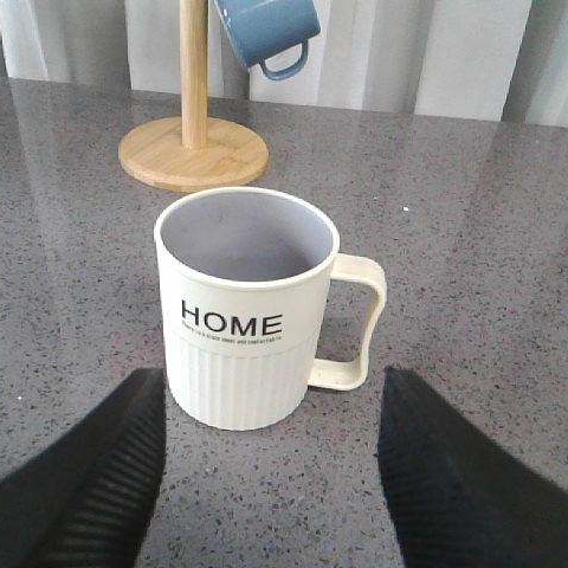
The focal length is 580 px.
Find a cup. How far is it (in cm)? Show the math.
Location: (250, 259)
Edges: (263, 188), (284, 417)
Size in the image = √((284 - 263)² + (417 - 188)²) = 230 px
Physical size ≈ 11.6 cm
Depth = focal length · physical size / size in the image = 580 · 11.6 / 230 = 29.3 cm
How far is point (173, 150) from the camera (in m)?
0.513
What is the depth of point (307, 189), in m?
0.499
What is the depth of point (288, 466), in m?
0.281
